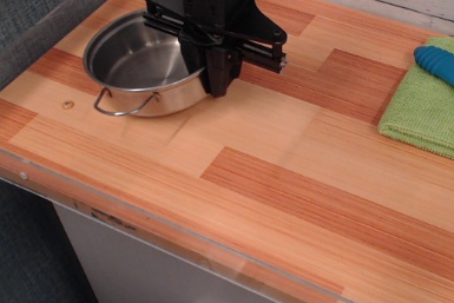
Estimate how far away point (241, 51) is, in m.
0.461
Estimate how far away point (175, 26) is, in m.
0.471
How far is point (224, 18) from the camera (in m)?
0.438
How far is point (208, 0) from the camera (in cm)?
42.9
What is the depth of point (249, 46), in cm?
45.9
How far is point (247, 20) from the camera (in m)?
0.448
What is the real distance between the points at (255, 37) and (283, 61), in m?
0.030
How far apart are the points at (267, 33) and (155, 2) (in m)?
0.083
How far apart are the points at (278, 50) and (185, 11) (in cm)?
6.2
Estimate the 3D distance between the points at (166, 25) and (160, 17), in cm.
0.7
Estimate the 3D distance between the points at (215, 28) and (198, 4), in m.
0.019
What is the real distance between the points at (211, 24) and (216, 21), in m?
0.005
